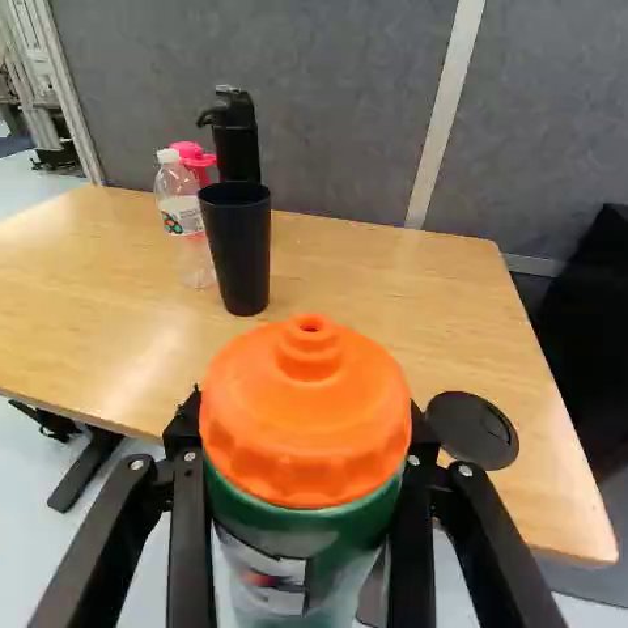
> To move the pink bottle at pixel (198, 160) onto the spot where the black cup at pixel (226, 215) is, which way and how far in camera left/right, up/down and forward/back?
Right 9.4 cm, down 16.1 cm, back 18.3 cm.
> Hey, quick question: would the black cup at pixel (226, 215) be narrow enough for the gripper if the fingers open to 5 cm? Yes or no?
No.
